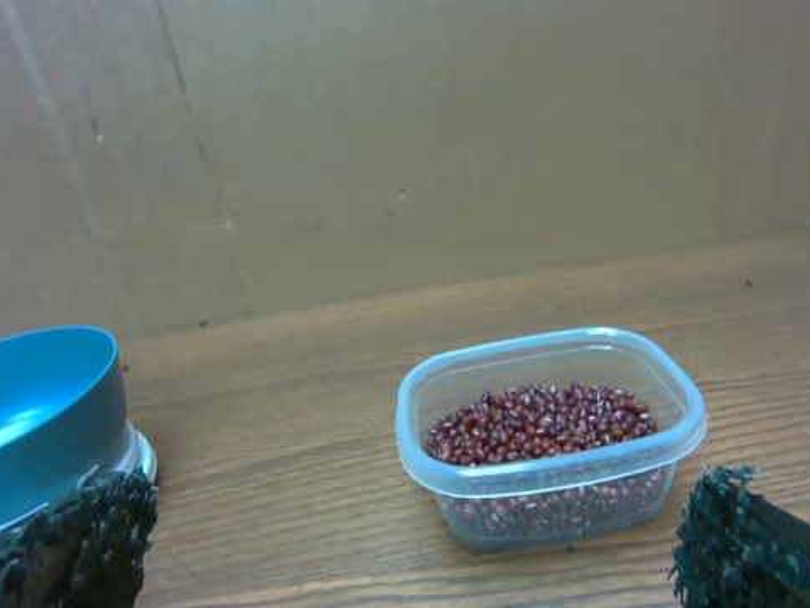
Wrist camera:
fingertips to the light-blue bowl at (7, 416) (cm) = 43.4
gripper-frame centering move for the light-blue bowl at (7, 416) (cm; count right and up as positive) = -30.8, -17.1
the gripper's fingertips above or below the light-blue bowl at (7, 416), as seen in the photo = below
